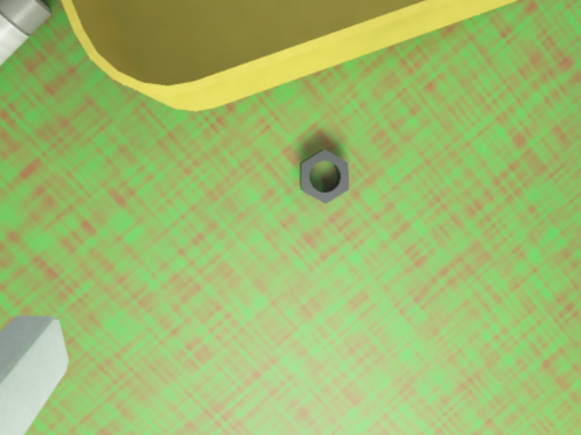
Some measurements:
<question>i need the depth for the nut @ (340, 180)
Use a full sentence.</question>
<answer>The nut @ (340, 180) lies at roughly 176 millimeters from the camera.</answer>
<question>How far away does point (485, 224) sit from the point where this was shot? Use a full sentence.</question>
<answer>The distance from the camera to point (485, 224) is 189 millimeters.</answer>
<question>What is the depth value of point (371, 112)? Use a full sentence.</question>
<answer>The distance from the camera to point (371, 112) is 181 millimeters.</answer>
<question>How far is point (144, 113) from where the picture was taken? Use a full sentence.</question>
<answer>Point (144, 113) lies at roughly 177 millimeters from the camera.</answer>
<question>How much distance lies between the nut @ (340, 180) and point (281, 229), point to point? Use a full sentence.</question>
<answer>The straight-line distance between the nut @ (340, 180) and point (281, 229) is 28 millimeters.</answer>
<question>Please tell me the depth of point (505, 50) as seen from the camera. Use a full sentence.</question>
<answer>Point (505, 50) sits 181 millimeters from the camera.</answer>
